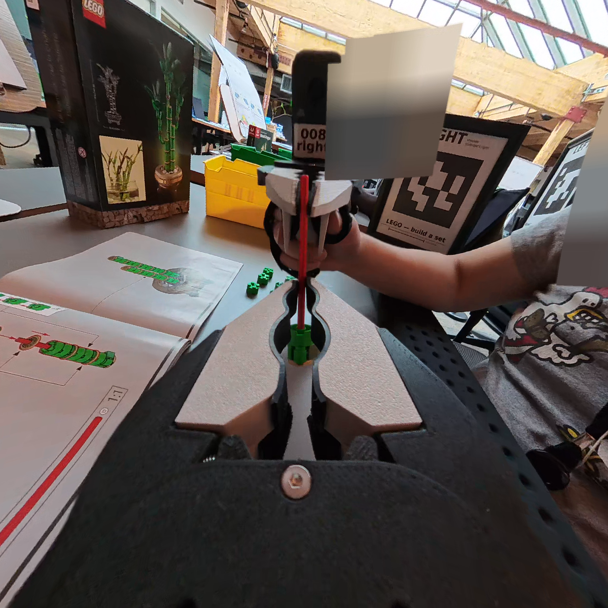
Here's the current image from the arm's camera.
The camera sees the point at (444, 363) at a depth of 11 inches.
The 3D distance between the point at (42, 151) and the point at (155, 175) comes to 90 inches.
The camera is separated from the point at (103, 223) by 14 inches.
